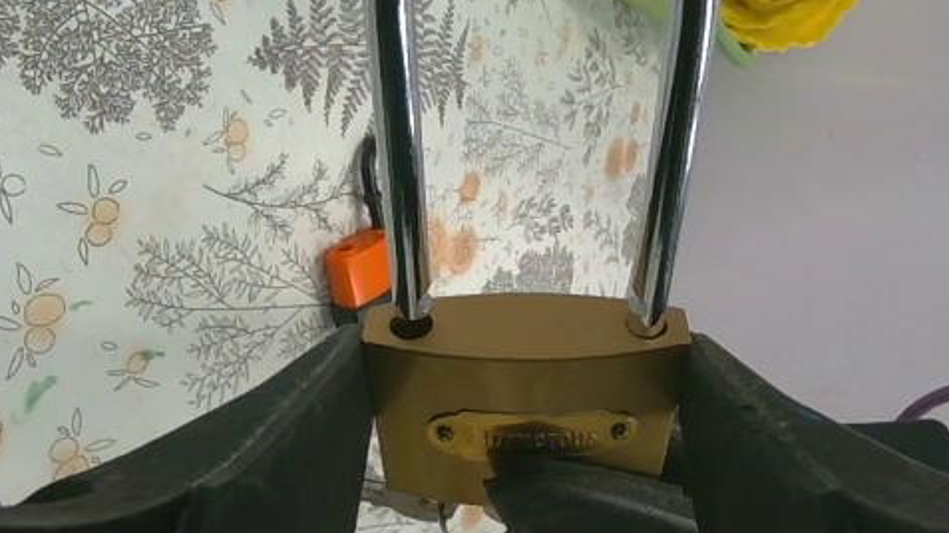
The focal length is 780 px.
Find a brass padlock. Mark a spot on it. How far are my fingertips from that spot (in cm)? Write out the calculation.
Where the fingertips would meet: pixel (526, 350), depth ≈ 14.9 cm
Brass padlock: pixel (480, 376), depth ≈ 13.3 cm
Forward = object depth - fingertip depth = 13.3 - 14.9 = -1.6 cm
Right of the fingertips ≈ -0.8 cm
Down from the fingertips ≈ 0.3 cm
Total distance = √(forward² + right² + down²) = √((-1.6)² + (-0.8)² + 0.3²) = 1.8 cm
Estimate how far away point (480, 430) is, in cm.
14.0
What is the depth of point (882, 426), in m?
0.198
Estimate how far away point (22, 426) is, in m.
0.247
